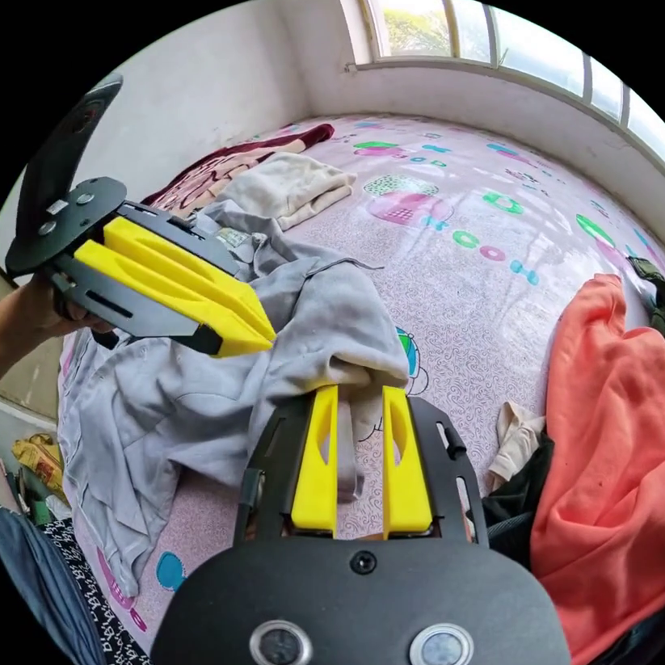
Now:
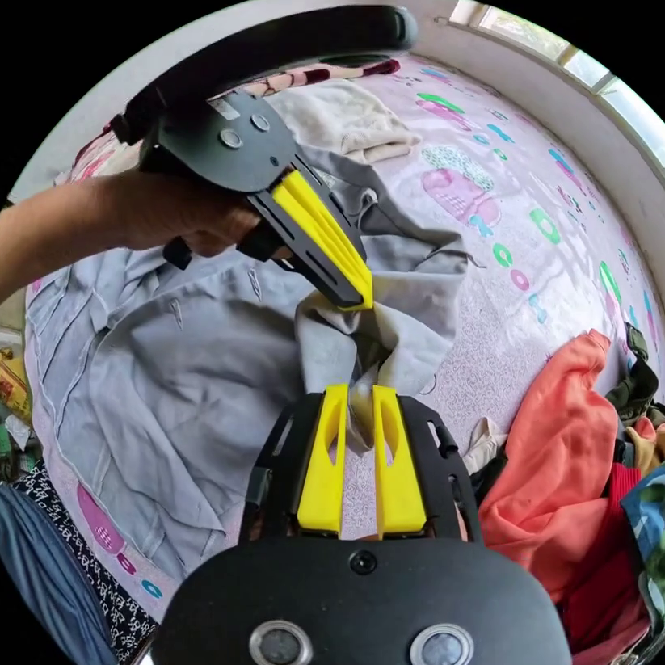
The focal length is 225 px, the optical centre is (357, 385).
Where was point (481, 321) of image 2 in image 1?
[463, 302]
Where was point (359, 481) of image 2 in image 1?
[359, 517]
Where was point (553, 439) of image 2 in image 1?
[602, 394]
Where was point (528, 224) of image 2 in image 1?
[484, 206]
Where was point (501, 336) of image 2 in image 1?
[492, 309]
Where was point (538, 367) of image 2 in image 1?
[551, 329]
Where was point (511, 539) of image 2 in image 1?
[590, 547]
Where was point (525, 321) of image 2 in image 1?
[515, 288]
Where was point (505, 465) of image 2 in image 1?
[553, 451]
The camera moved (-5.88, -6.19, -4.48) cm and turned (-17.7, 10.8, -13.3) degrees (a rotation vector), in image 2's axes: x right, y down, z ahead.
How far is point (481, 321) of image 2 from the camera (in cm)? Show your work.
Match in image 1: (463, 302)
Lens distortion: too large to triangulate
Depth ≈ 28.0 cm
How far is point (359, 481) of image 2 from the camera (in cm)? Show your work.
Match in image 1: (359, 517)
Lens distortion: too large to triangulate
Depth ≈ 25.3 cm
